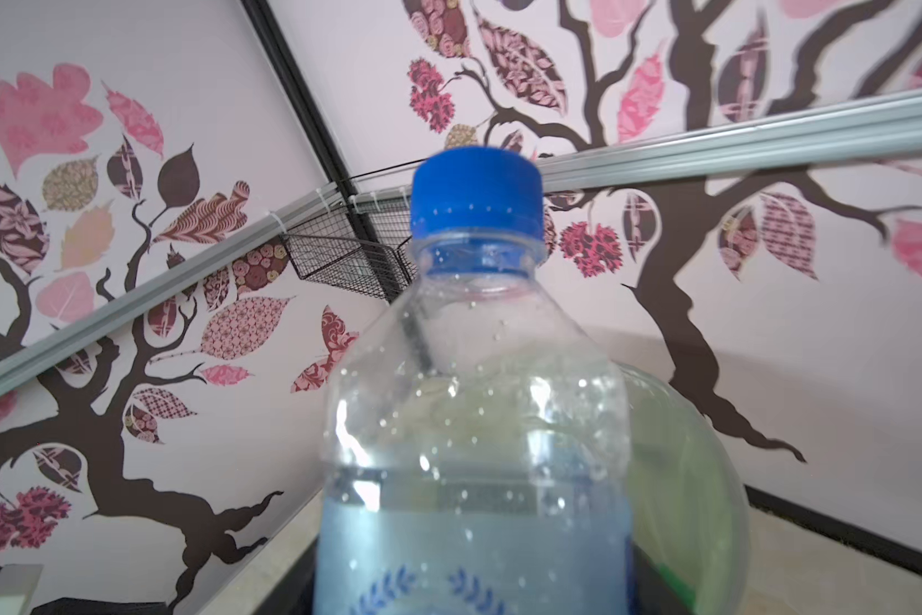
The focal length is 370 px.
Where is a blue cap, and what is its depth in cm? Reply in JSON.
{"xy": [477, 188], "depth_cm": 8.0}
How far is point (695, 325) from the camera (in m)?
0.45
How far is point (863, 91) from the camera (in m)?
0.26
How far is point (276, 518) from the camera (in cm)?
74.8
